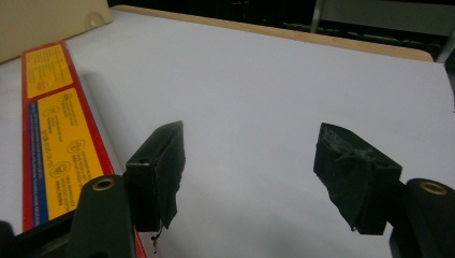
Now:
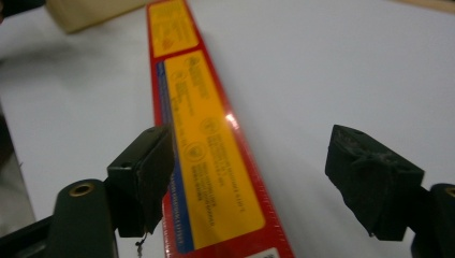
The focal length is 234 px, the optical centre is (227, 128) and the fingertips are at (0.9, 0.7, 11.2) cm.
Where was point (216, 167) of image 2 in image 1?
[78, 176]
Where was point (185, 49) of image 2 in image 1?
[59, 88]
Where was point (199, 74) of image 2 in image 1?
[70, 107]
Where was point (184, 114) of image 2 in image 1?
[53, 142]
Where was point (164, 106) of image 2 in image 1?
[34, 139]
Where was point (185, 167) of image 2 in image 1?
[49, 183]
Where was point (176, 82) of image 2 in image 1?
[48, 117]
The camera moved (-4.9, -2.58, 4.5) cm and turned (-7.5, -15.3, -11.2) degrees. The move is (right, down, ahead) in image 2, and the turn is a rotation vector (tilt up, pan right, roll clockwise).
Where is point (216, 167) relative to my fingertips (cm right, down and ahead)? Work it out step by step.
In image 1: (78, 176)
Lens distortion: small
Without the rotation = (78, 176) rotated by (7.5, 15.3, 11.2) degrees = (153, 121)
Parallax in x = 153 − 216 = -63 px
Pixels from centre = 153 − 227 = -74 px
Depth = (focal length × move right − pixels from centre × move ahead) / parallax = (234 × (-4.9) − (-74) × 4.5) / (-63) = (-1146.6 − (-333)) / (-63) = -813.6 / (-63) = 12.9 cm
Right of the camera = (x − centre x) × depth / focal length = (216 − 227) × 12.9 / 234 = -0.6 cm
Down from the camera = (y − centre y) × depth / focal length = (167 − 128) × 12.9 / 234 = 2.1 cm
Offset = (right, down, depth) − fingertips = (-0.6, 2.1, 12.9) − (0.9, 0.7, 11.2) = (-1.5, 1.4, 1.7) cm
Between the fingers? no
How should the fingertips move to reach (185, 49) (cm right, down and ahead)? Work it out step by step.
In image 1: (59, 88)
Lens distortion: small
Without the rotation = (59, 88) rotated by (7.5, 15.3, 11.2) degrees = (148, 40)
Parallax in x = 148 − 185 = -37 px
Pixels from centre = 148 − 227 = -79 px
Depth = (focal length × move right − pixels from centre × move ahead) / parallax = (234 × (-4.9) − (-79) × 4.5) / (-37) = (-1146.6 − (-355.5)) / (-37) = -791.1 / (-37) = 21.4 cm
Right of the camera = (x − centre x) × depth / focal length = (185 − 227) × 21.4 / 234 = -3.8 cm
Down from the camera = (y − centre y) × depth / focal length = (49 − 128) × 21.4 / 234 = -7.2 cm
Offset = (right, down, depth) − fingertips = (-3.8, -7.2, 21.4) − (0.9, 0.7, 11.2) = (-4.7, -7.9, 10.2) cm
Between the fingers? no
